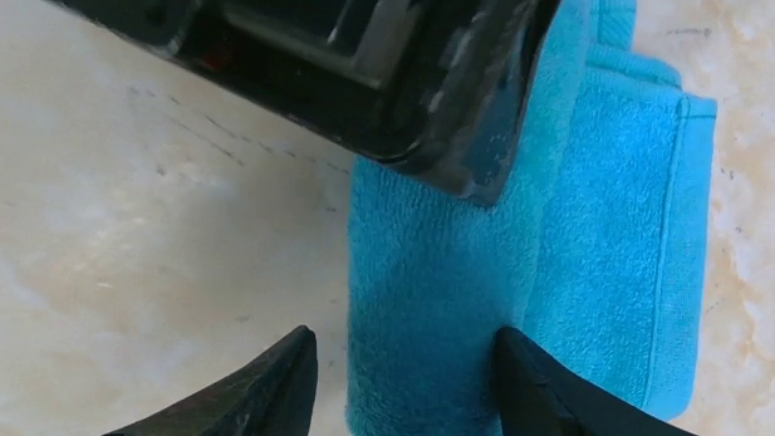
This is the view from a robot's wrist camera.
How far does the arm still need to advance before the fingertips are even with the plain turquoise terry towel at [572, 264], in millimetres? Estimated 30mm.
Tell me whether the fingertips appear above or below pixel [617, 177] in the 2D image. In the 2D image, the fingertips are below pixel [617, 177].
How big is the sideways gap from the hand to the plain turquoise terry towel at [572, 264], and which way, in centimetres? Just about 5.1cm to the right.
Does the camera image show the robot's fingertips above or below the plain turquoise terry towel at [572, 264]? The robot's fingertips appear below the plain turquoise terry towel at [572, 264] in the camera image.
